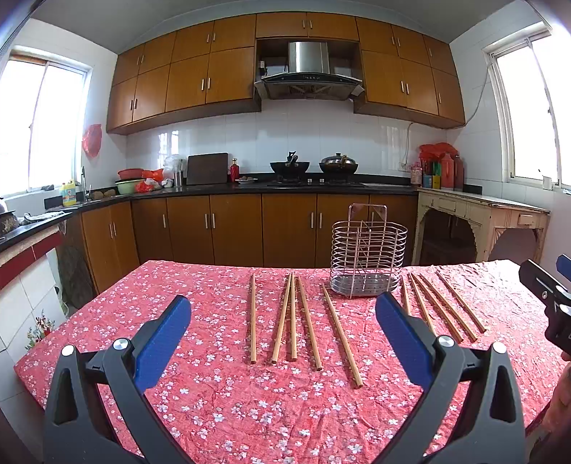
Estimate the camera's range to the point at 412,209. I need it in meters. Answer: Approx. 1.477 m.
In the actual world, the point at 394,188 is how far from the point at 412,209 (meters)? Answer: Approx. 0.222 m.
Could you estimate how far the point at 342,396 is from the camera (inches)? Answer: Approx. 7.4 in.
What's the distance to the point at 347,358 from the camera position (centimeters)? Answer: Approx. 24.8 cm.
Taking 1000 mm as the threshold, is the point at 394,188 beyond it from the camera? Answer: Yes.
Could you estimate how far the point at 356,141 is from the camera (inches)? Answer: Approx. 74.7 in.
